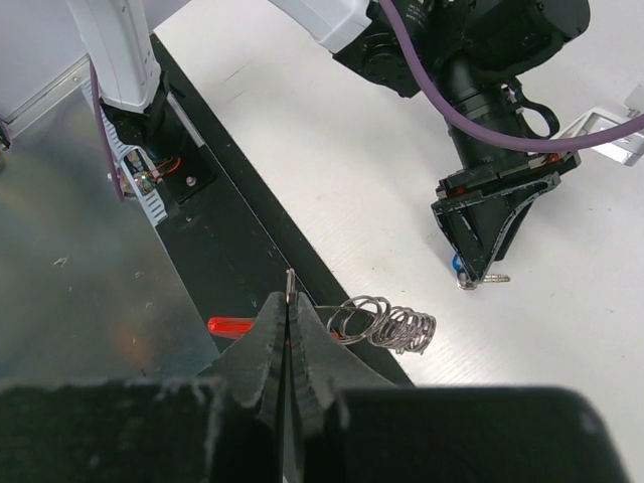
**For pixel (62, 237) and pixel (564, 180), which is farther from the camera?**
Pixel (62, 237).

**How far is pixel (218, 61) from pixel (564, 180)?**
0.512 m.

**please estimate depth for pixel (218, 61)**
0.674 m.

**How much distance separates the camera from pixel (512, 306)?**
0.459 m.

**Who's farther from the camera here, pixel (252, 113) or pixel (543, 76)?**
Pixel (252, 113).

**Please give distance of pixel (62, 237) from pixel (252, 113).**
0.342 m.

**So how far away from us is pixel (86, 172) in this picture?**
0.663 m.

**Estimate how far pixel (512, 306) lies from pixel (543, 76) in the physical scene.**
0.285 m.

